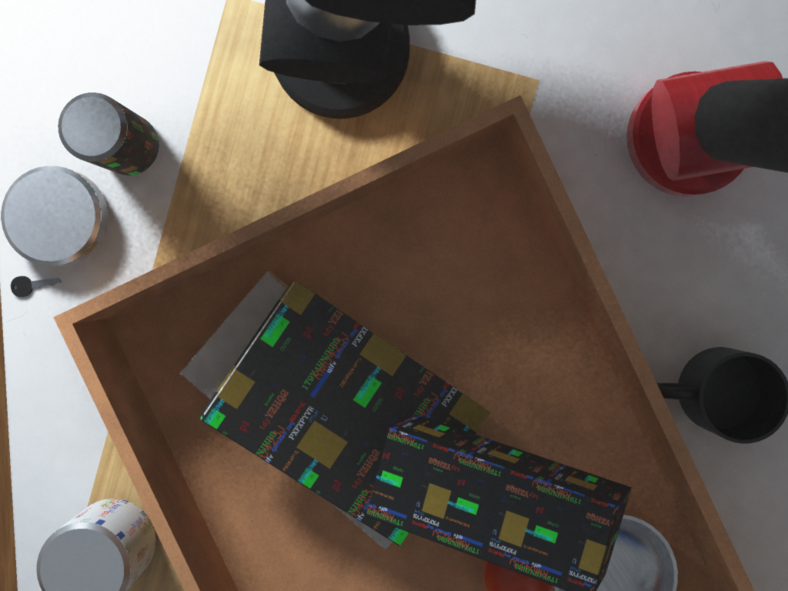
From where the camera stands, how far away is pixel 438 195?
105.1 centimetres

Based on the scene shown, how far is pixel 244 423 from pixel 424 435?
14.8 centimetres

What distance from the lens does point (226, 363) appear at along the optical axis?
3.343 feet

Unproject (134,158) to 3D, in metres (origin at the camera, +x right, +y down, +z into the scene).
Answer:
(-0.211, -0.112, 0.982)

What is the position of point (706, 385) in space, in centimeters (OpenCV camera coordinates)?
(27.2, 7.9, 105.3)

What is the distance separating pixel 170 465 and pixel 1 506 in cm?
89.2

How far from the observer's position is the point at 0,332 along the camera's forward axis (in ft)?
5.918

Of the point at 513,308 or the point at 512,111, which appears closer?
the point at 512,111

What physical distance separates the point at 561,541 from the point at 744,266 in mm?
327

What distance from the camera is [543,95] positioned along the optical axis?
1.053 m

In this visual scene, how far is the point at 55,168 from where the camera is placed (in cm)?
102.0

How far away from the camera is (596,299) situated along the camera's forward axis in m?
0.962

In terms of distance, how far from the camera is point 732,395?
105.3 centimetres

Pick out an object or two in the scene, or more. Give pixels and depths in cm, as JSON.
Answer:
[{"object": "book", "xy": [328, 401], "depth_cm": 97.4}, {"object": "can", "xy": [108, 134], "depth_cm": 92.0}]

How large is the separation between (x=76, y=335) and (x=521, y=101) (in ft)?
1.275

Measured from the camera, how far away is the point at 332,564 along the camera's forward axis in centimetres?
105.6

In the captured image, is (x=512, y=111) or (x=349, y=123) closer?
(x=512, y=111)

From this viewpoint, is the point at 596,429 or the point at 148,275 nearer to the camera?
the point at 148,275
